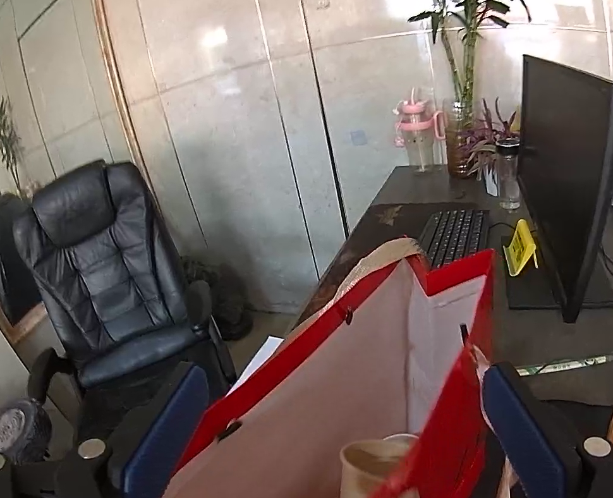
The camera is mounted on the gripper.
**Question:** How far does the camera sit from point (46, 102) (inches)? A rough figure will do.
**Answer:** 76 in

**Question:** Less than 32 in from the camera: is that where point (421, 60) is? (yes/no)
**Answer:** no

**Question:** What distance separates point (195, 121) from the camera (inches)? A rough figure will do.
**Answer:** 63 in

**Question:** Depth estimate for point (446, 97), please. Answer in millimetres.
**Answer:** 1129 mm

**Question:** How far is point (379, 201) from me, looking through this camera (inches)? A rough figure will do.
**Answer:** 43 in

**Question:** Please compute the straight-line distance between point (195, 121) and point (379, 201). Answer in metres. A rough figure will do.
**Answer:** 0.95 m

